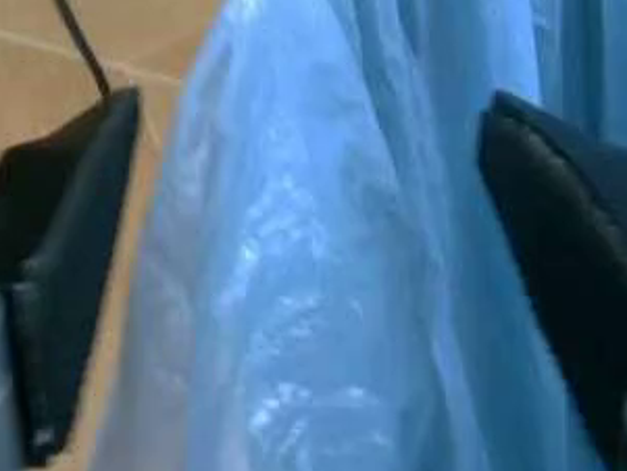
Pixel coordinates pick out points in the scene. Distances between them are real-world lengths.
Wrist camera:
Query: Compute the norm of the vector from the spot at x=440, y=69 to the spot at x=488, y=59.
Result: 0.010 meters.
Query: What depth does the camera see the spot at x=488, y=59 at?
Result: 0.149 meters.
Query: What depth would a depth sensor at the camera report for the spot at x=461, y=101?
Result: 0.154 meters.
Query: I want to know how far the spot at x=96, y=146 is from the camera.
Result: 0.113 meters.
